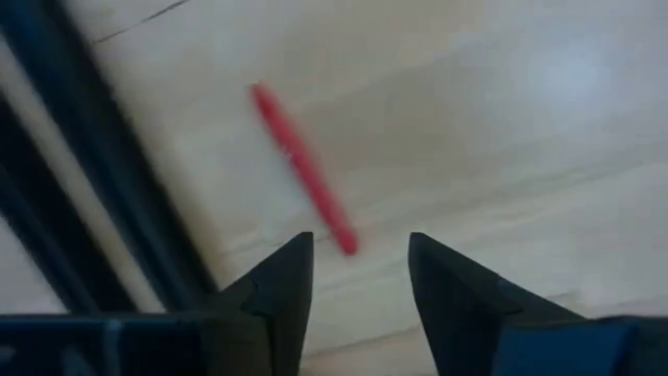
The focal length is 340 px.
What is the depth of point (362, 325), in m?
0.179
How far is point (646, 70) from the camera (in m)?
0.127
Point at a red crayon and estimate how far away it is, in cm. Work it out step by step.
Pixel: (303, 166)
Opposite edges: (254, 83), (357, 252)
Span in pixels = √((357 − 254)² + (252 − 83)²) = 198 px
Physical span ≈ 9.1 cm
Depth = focal length × physical span ÷ span in pixels = 340 × 9.1 ÷ 198 = 15.6 cm
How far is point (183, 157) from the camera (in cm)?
16.0
